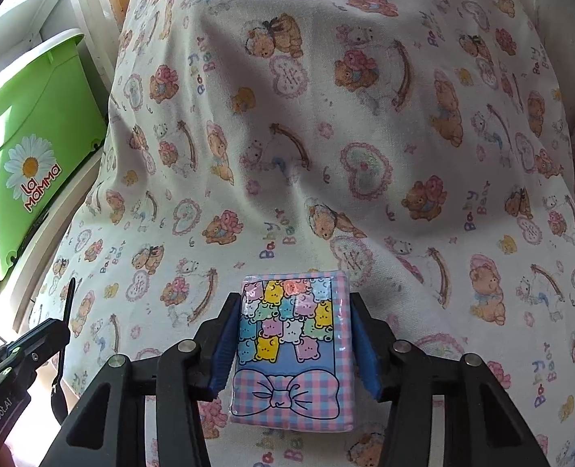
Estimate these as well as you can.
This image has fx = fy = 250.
whether the surface at (445, 208) is farther from the viewer than the surface at (450, 87)
1: No 2: Yes
Answer: 2
At what distance from the camera does the surface at (393, 245) appear?
1: 55.5cm 2: 28.2cm 3: 14.3cm
Answer: 3
From this vantage point, how far off is the surface at (164, 269)?
1: 31.2cm 2: 17.5cm
Answer: 2
Straight-line distance, the surface at (227, 223) to the surface at (445, 208)?
1: 9.9cm 2: 6.2cm 3: 15.7cm
Answer: 3
i need the depth for the surface at (227, 223)
1: 10.3cm 2: 34.7cm 3: 18.9cm
Answer: 3
does the surface at (245, 162) sit further than 10cm away from the lens
1: No 2: Yes
Answer: 2
How far are the surface at (245, 162) and the surface at (124, 307) from each other?
1: 8.8cm 2: 5.3cm 3: 14.5cm 4: 3.2cm
Answer: 3
